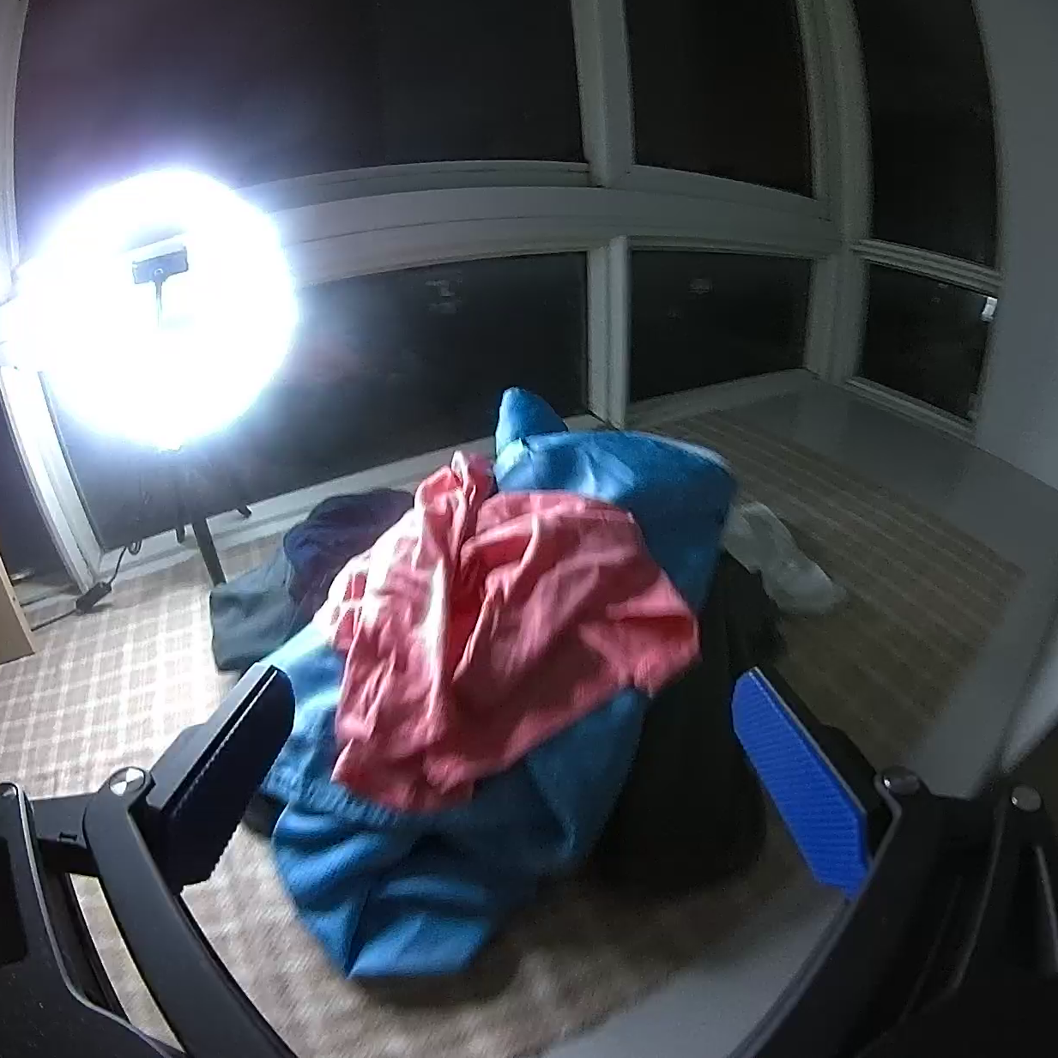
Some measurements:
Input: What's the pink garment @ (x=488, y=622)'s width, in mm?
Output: approximately 202 mm
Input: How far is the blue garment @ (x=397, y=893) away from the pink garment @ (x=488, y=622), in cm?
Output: approximately 17.4 cm
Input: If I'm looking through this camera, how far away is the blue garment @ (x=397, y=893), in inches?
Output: approximately 9.5 in
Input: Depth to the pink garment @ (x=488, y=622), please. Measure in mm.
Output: approximately 280 mm
